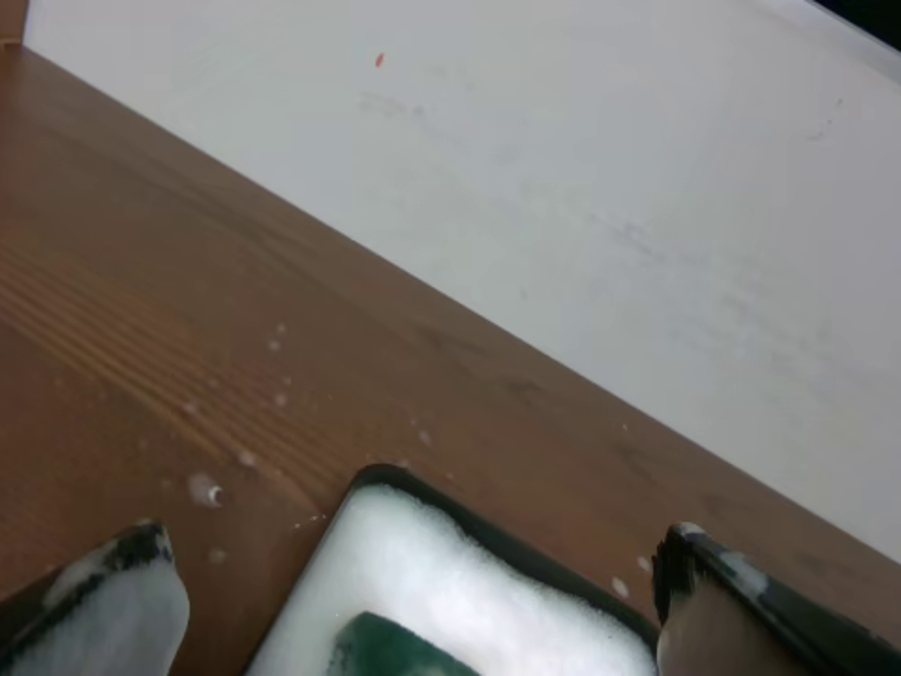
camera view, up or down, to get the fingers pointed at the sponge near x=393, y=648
Down

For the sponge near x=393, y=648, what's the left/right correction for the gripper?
Left: 0.8 centimeters

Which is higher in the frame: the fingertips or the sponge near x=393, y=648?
The fingertips

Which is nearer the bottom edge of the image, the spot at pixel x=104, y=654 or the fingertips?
The spot at pixel x=104, y=654

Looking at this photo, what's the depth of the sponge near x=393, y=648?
About 24.0 centimeters

